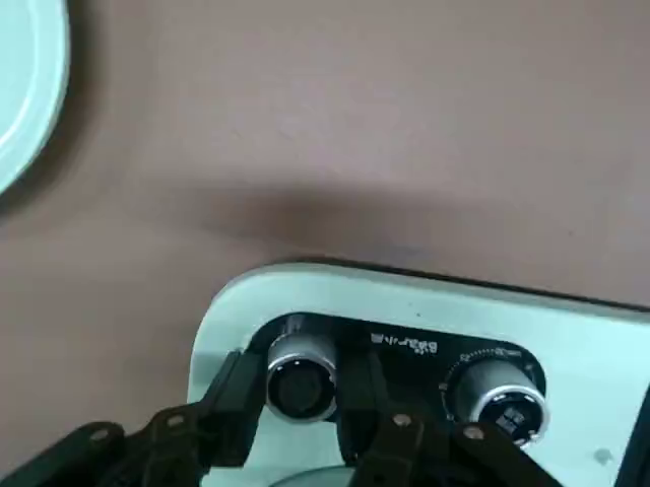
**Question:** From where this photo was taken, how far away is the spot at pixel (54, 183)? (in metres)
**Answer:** about 0.210 m

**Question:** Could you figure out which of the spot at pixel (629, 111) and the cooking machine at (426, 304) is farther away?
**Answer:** the spot at pixel (629, 111)

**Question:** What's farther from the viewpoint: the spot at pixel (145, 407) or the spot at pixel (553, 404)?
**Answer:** the spot at pixel (145, 407)

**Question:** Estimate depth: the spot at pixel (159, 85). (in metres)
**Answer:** about 0.202 m

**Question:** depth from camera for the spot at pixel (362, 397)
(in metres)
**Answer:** about 0.116 m

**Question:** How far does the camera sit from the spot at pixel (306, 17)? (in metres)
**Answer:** about 0.197 m

